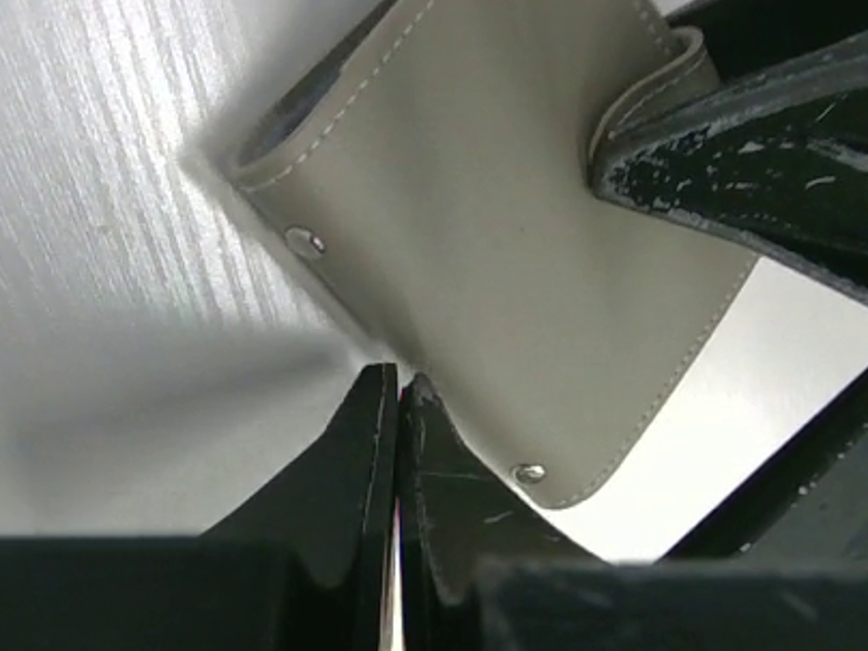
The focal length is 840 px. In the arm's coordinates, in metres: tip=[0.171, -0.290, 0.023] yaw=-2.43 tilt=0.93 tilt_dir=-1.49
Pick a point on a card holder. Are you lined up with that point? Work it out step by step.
Card holder: pixel (417, 168)
Spot straight below the gripper: (362, 382)
Error right in the picture ≈ 0.000 m
Error up in the picture ≈ 0.040 m
Picture right, in the arm's axes = (cos(yaw), sin(yaw)) = (cos(-2.43), sin(-2.43)) = (-0.757, -0.653)
Picture up, in the arm's axes = (-sin(yaw), cos(yaw)) = (0.653, -0.757)
Move = error right × picture right + error up × picture up = 0.000 × (-0.757, -0.653) + 0.040 × (0.653, -0.757) = (0.026, -0.030) m
Target = tip + move = (0.171, -0.290) + (0.026, -0.030) = (0.197, -0.320) m
Length of the move = √(0.026² + (-0.030)²) = 0.040 m
Lined up (within 0.02 m)? 0.040 ≥ 0.02, so no
